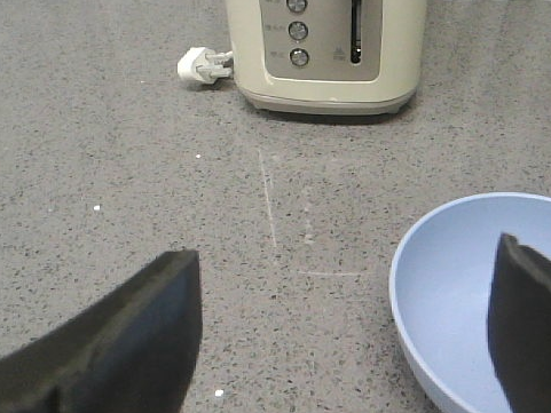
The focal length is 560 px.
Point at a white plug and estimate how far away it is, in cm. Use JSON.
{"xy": [201, 64], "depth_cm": 47.4}
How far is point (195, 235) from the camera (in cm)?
35.4
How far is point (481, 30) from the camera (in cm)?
57.9
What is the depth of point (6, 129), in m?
0.442
